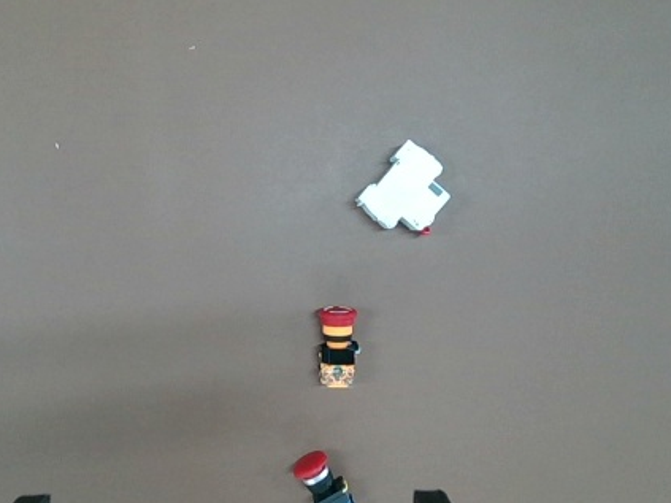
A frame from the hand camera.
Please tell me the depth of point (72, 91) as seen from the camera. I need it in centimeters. The camera is 59.5 centimeters from point (72, 91).
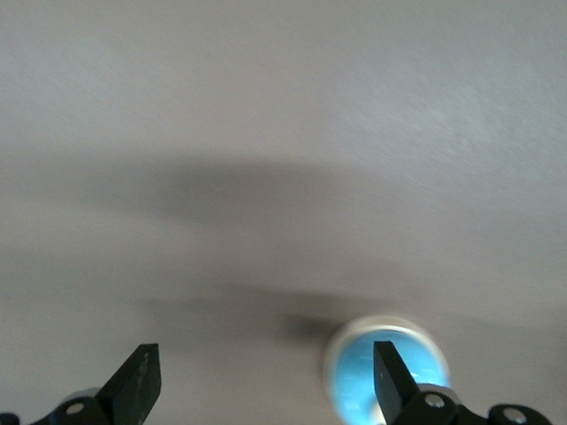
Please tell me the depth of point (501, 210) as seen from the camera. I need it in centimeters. The camera is 18.3 centimeters from point (501, 210).
